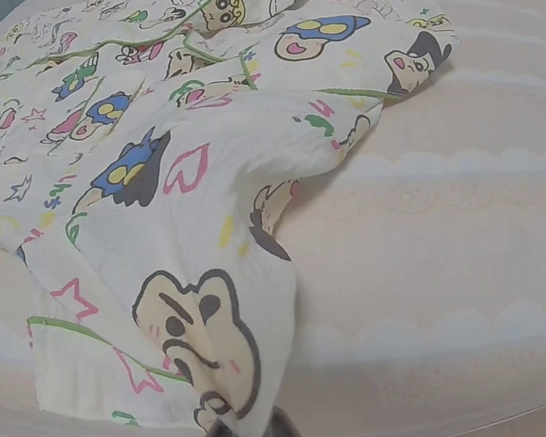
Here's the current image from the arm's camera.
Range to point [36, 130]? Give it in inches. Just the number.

7.3

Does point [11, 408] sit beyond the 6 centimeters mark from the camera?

yep

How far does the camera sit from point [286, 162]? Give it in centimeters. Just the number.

11.8

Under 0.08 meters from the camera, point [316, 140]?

nope

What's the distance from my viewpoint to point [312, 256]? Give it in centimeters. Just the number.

12.1

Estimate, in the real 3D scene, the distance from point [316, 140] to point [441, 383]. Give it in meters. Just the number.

0.110

